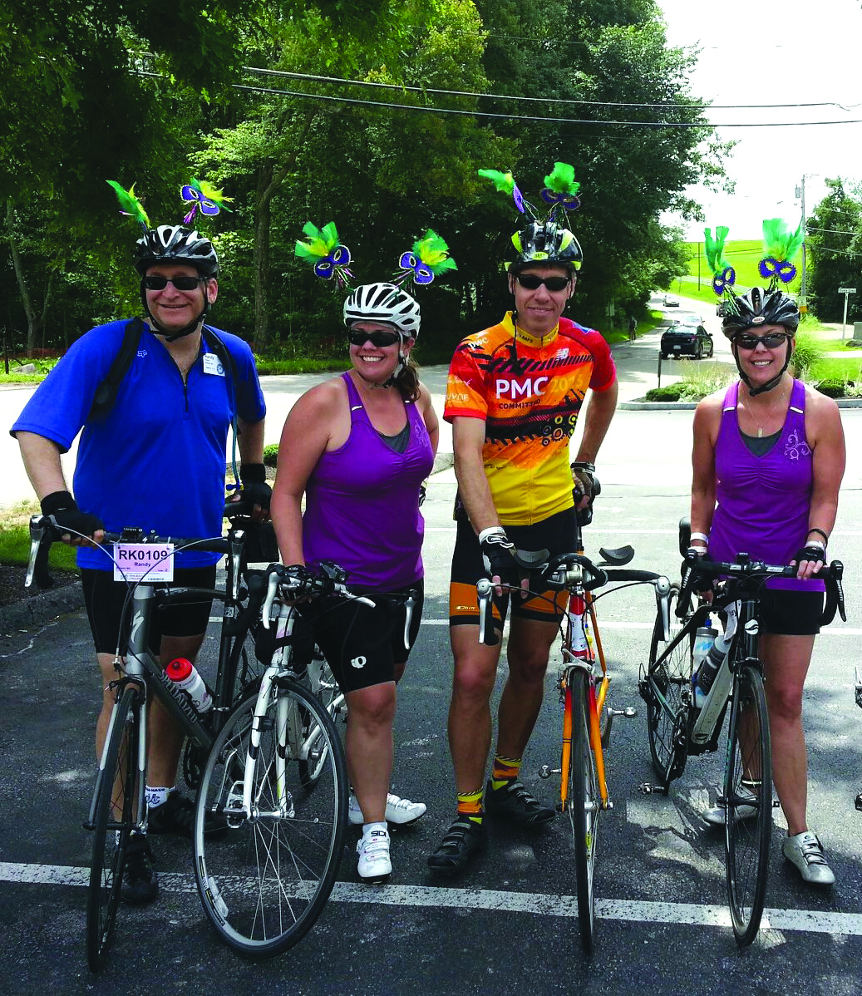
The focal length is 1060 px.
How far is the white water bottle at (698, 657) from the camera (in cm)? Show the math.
Endpoints: (710, 618), (693, 705)
True size ≈ 33.3 cm
Size in pixels = √((710 − 693)² + (705 − 618)²) = 89 px
Depth = focal length × true size ÷ size in pixels = 1060 × 33.3 ÷ 89 = 396.6 cm
